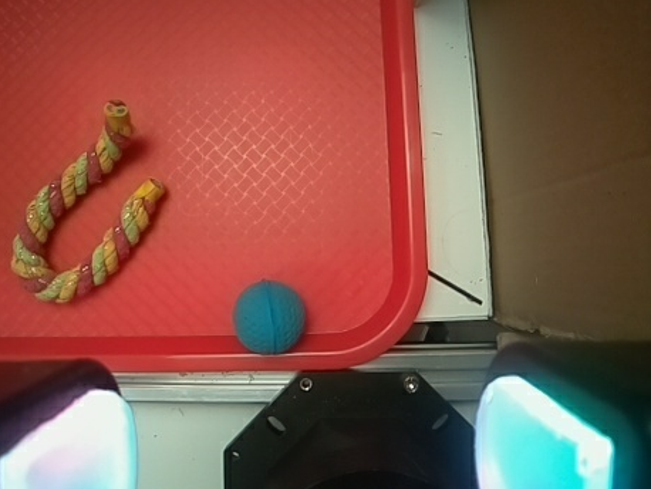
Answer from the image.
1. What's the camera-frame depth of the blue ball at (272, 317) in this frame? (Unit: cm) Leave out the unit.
25.2
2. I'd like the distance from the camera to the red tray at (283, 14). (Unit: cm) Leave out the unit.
29.6
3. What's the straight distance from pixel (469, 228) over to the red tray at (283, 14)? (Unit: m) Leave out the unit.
0.182
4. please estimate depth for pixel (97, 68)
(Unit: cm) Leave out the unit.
28.9
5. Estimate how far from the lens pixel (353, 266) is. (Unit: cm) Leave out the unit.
28.9
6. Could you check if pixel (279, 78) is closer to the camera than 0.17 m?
No.
